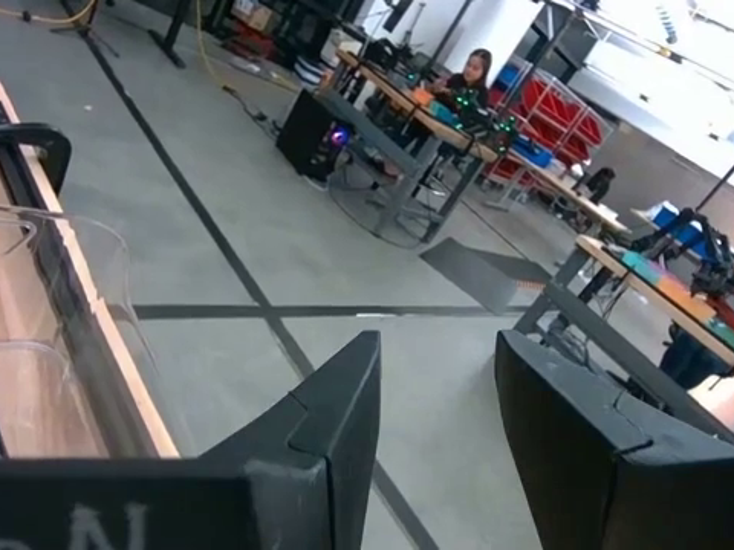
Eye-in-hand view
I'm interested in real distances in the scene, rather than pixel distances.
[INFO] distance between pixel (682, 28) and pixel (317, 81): 378.6 centimetres
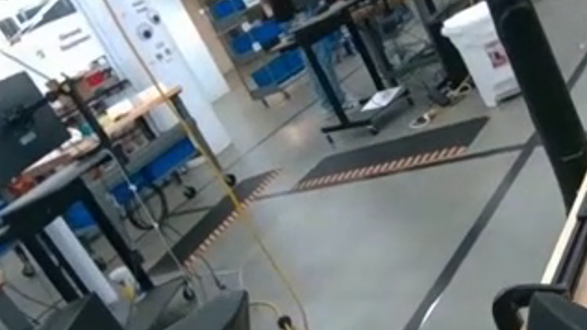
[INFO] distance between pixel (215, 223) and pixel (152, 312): 128.1 centimetres
